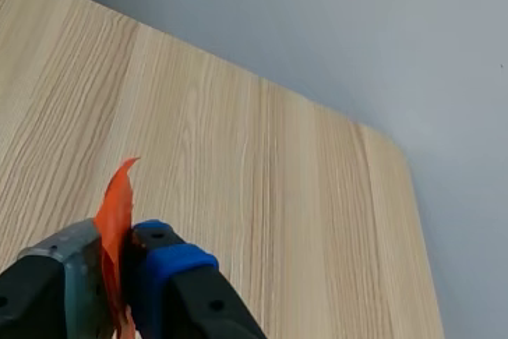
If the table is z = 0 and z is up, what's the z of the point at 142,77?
~0.0 cm
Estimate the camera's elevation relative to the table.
~37.5 cm
